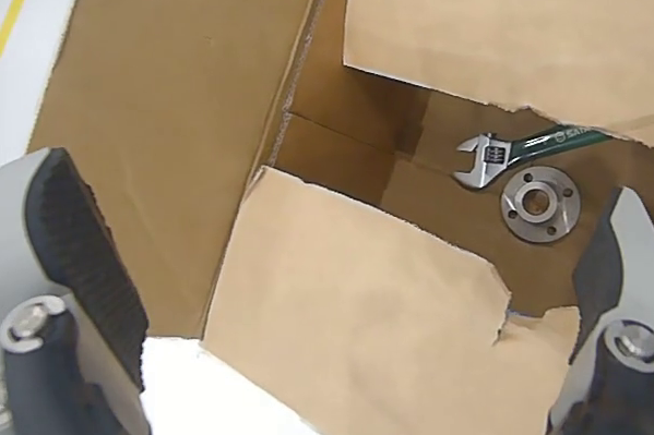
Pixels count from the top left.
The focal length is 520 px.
<question>On the screen, which way vertically is the box at (371, 292) from the round metal flange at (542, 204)? Up or down?</question>
<answer>down</answer>
<question>How must the wrench at (498, 156) translate in the camera frame (left/right, up/down, forward/back) to arrive where the round metal flange at (542, 204) is? [mm]</question>
<answer>right: 27 millimeters / down: 36 millimeters / back: 19 millimeters</answer>
<question>For grasp planning: is the width of the round metal flange less than 120 millimeters? (yes/no)</question>
<answer>yes</answer>
